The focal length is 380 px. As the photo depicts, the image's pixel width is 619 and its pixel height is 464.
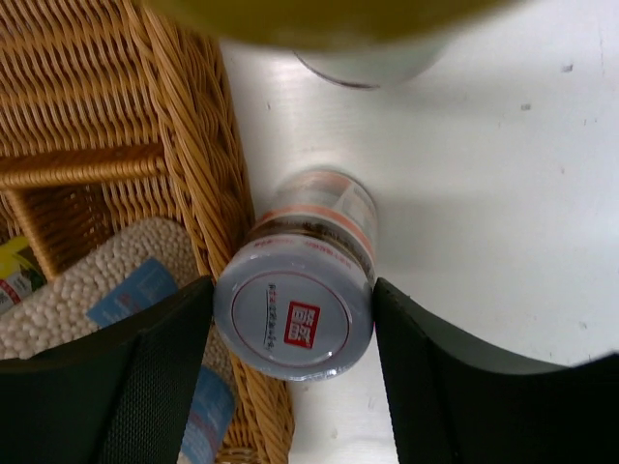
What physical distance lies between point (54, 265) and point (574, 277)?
11.29 inches

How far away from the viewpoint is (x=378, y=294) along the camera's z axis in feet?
0.436

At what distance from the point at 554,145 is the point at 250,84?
0.508ft

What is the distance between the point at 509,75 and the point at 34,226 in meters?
0.241

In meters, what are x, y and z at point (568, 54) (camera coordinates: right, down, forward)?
(0.115, -0.082, 0.167)

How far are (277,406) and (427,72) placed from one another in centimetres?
21.4

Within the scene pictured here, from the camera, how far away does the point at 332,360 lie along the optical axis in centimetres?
14.5

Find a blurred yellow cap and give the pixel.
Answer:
(319, 14)

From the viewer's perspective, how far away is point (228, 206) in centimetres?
17.6

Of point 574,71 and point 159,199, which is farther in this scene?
point 159,199

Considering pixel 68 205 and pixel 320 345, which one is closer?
pixel 320 345

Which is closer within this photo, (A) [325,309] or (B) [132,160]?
(A) [325,309]

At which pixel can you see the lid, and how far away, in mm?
[295, 319], 140 mm

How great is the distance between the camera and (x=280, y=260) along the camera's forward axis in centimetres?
13.2

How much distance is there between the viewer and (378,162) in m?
0.203

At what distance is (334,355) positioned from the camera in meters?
0.144

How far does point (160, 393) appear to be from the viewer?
95mm

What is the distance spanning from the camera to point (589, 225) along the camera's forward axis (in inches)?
7.88

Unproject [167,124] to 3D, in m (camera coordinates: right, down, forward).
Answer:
(-0.055, -0.044, 0.146)
